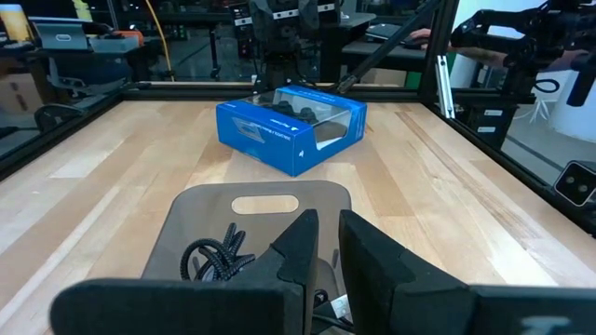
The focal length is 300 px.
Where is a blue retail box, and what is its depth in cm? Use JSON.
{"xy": [291, 130], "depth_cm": 41.0}
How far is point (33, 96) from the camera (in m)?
2.775
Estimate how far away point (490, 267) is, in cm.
29.0
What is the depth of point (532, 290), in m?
0.035
